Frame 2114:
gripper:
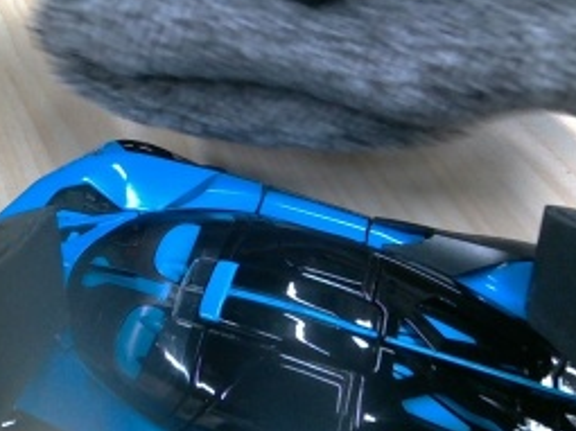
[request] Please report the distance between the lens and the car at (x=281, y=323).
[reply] 0.084m
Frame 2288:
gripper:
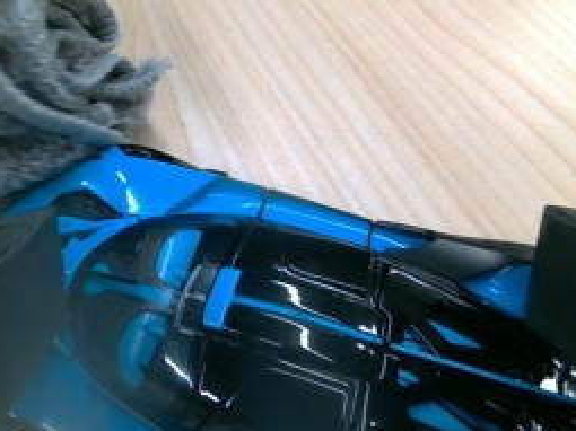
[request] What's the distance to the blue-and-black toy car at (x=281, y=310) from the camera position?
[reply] 0.084m
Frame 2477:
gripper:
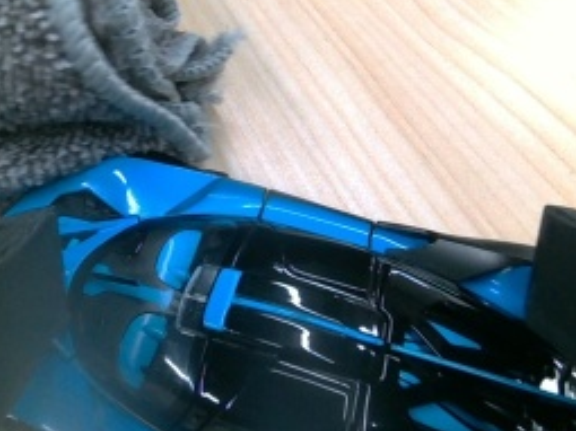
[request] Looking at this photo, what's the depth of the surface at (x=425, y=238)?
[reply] 0.106m
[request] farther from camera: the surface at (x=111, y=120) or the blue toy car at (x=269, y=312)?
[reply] the surface at (x=111, y=120)
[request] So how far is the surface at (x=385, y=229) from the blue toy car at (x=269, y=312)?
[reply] 0.037m
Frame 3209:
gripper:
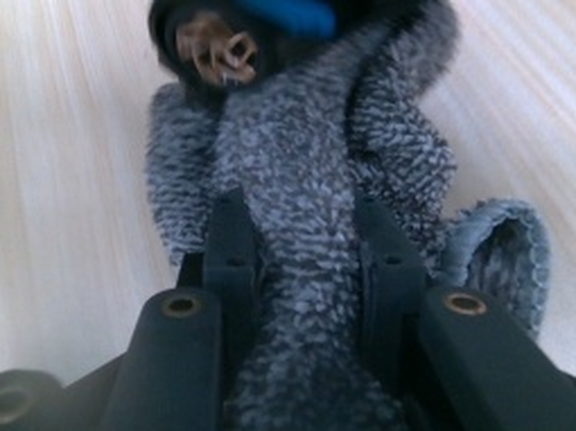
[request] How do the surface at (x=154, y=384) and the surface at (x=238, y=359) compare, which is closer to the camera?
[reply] the surface at (x=154, y=384)
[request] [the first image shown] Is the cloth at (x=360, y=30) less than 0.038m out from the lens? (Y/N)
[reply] N
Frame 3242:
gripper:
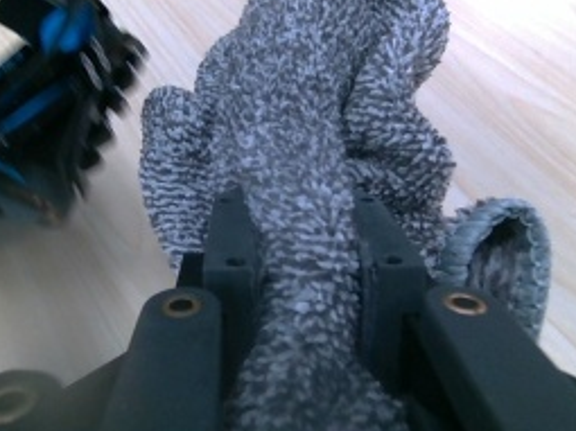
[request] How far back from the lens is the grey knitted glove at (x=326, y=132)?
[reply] 0.101m
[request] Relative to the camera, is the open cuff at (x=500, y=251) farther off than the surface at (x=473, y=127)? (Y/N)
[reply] N
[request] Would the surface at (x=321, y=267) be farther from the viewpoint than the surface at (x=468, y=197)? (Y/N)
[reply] N
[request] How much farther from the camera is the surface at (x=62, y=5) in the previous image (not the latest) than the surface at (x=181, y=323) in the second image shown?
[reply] 0.143m
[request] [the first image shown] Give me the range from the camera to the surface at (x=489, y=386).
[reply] 0.086m
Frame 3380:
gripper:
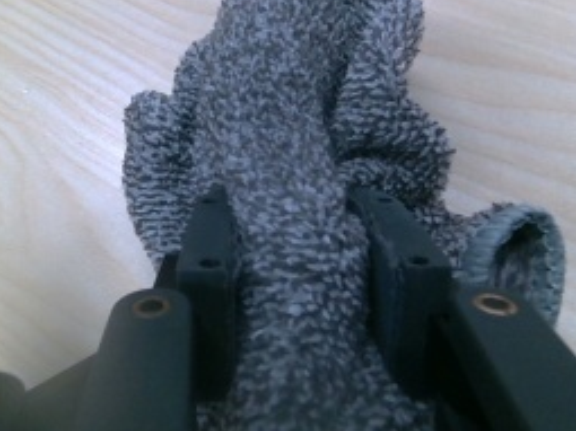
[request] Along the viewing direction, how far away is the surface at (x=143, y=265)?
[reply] 0.147m
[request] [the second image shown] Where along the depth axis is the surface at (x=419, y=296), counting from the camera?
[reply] 0.092m
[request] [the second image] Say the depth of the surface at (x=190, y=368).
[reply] 0.085m
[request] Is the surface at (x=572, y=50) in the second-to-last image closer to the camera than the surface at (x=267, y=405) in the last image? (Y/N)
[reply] N
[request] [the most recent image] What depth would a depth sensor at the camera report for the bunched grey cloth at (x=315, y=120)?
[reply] 0.100m
